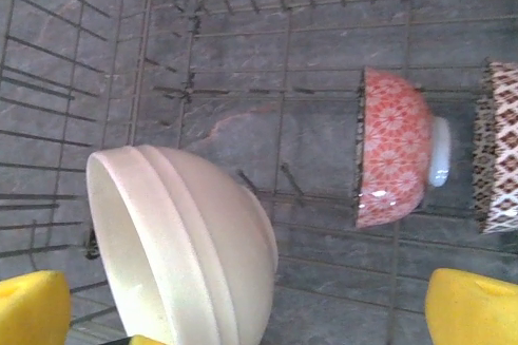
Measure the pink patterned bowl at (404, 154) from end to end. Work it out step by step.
Physical size ≈ 8.8 cm
Edge pixels: (400, 218), (407, 83)
Size in pixels = sqrt((407 - 400)^2 + (218 - 83)^2) = 135 px
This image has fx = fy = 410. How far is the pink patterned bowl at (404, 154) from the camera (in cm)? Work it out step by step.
Distance from the camera = focal length * physical size / size in pixels = 410 * 8.8 / 135 = 26.7 cm
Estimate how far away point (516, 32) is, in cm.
35.3
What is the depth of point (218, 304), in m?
0.14
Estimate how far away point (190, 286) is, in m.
0.14
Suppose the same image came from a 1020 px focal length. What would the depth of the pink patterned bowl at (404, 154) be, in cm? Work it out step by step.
Distance from the camera = focal length * physical size / size in pixels = 1020 * 8.8 / 135 = 66.5 cm
